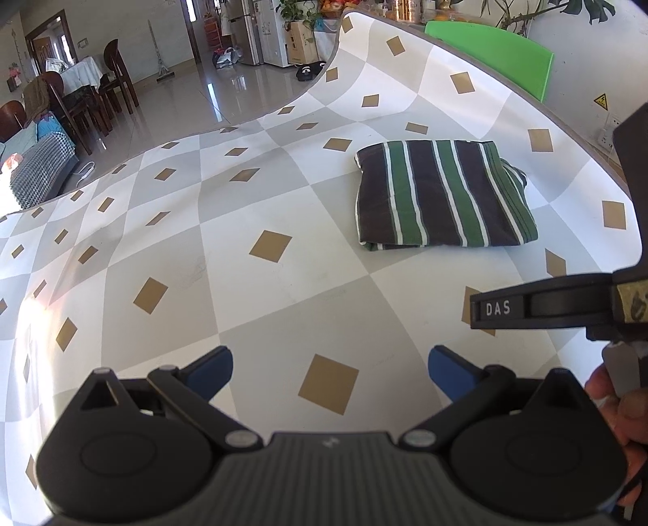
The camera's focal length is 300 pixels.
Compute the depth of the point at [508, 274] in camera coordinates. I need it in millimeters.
The point at [508, 274] sits about 321 mm away.
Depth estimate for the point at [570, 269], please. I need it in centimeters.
33.9 cm from the camera.
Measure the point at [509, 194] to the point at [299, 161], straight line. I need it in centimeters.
Around 33.9 cm, point to point.
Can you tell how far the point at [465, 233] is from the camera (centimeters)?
The depth is 33.3 cm.
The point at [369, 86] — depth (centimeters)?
Maybe 65.4 cm.
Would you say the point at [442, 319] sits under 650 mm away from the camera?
Yes
